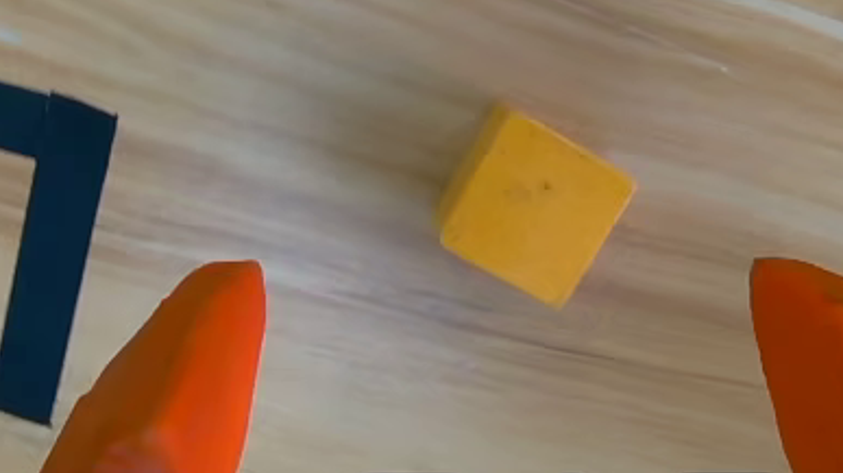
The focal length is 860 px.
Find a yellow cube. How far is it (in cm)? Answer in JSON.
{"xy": [530, 203], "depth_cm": 22.3}
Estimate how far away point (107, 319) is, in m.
0.261
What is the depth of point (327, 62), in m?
0.247
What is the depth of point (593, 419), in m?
0.282
